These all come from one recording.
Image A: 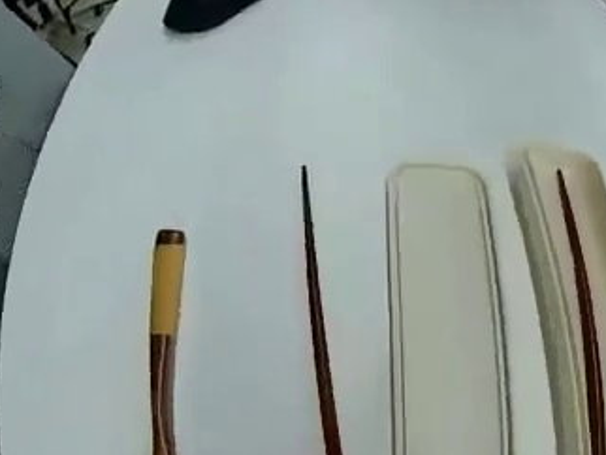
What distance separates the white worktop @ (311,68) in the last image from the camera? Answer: 273 millimeters
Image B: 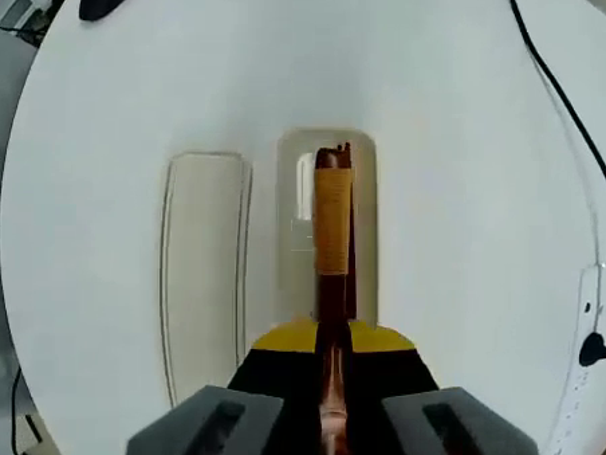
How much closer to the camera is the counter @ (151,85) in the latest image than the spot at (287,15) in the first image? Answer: 146 millimeters
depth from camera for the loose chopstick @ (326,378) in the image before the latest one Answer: 170 millimeters
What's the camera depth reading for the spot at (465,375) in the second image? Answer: 155 millimeters
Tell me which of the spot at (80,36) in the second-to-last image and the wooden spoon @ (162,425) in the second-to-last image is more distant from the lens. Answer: the spot at (80,36) in the second-to-last image
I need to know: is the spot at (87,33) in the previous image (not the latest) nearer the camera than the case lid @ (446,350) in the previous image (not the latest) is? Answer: no
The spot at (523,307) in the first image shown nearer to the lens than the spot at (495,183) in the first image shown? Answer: yes
